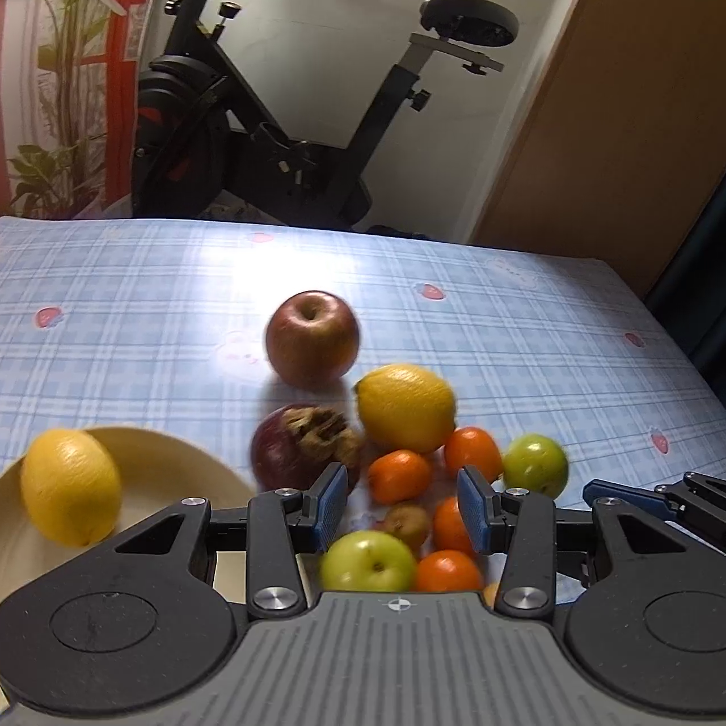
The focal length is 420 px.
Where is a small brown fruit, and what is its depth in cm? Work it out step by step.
Location: (408, 521)
Edge pixels: (389, 509), (427, 539)
Size in pixels = √((427 - 389)² + (539 - 509)²) = 48 px
Physical size ≈ 2.7 cm
Depth = focal length × physical size / size in pixels = 420 × 2.7 / 48 = 23.6 cm
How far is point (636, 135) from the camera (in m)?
0.461
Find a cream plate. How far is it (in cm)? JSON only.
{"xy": [182, 465], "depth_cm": 19.9}
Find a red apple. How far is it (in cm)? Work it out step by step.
Location: (312, 337)
Edge pixels: (279, 377), (346, 302)
Size in pixels = √((346 - 279)² + (377 - 302)²) = 101 px
Physical size ≈ 6.4 cm
Depth = focal length × physical size / size in pixels = 420 × 6.4 / 101 = 26.6 cm
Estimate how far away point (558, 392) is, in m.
0.355
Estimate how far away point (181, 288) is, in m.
0.308
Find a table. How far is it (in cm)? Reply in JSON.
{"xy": [522, 352], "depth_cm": 37.5}
